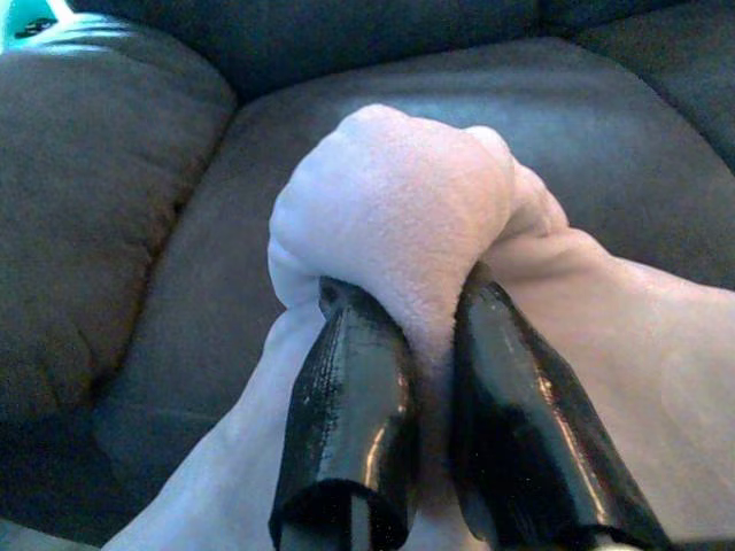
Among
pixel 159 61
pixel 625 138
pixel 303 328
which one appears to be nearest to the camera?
pixel 303 328

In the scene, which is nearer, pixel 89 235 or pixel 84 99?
pixel 89 235

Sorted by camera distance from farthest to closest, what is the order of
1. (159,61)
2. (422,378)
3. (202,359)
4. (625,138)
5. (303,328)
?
(159,61) > (625,138) > (202,359) > (303,328) > (422,378)

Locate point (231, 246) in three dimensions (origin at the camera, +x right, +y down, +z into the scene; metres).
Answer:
(-0.114, -0.018, 0.388)

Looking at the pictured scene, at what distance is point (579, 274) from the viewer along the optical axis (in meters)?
0.118

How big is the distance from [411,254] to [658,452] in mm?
74

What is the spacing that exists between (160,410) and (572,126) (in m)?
0.415

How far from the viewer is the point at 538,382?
0.198ft

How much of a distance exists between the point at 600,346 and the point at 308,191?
78mm

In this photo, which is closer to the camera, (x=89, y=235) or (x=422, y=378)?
(x=422, y=378)

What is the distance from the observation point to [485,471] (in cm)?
6.3

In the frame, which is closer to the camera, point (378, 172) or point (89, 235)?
point (378, 172)

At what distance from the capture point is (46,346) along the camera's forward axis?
27.7cm

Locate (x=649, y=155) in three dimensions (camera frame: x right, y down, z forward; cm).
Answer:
(24.0, -9.4, 38.6)

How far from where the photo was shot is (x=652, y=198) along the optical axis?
1.145 feet

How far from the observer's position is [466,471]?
0.066 m

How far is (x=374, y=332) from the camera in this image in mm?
65

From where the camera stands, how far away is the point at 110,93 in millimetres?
455

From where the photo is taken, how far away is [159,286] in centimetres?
36.1

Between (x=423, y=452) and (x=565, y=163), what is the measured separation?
0.371 metres

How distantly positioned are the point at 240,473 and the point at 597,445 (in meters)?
0.079

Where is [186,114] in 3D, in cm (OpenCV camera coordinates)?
(-19.8, -16.9, 50.7)
